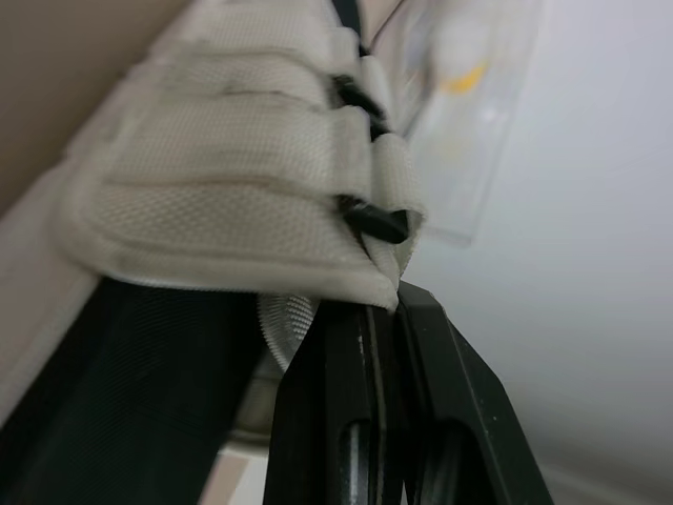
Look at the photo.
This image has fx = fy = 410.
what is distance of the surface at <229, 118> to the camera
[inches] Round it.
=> Depth: 3 inches.
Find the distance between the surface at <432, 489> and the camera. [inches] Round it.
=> 2 inches.
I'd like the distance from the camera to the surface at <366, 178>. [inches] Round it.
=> Looks like 3 inches.
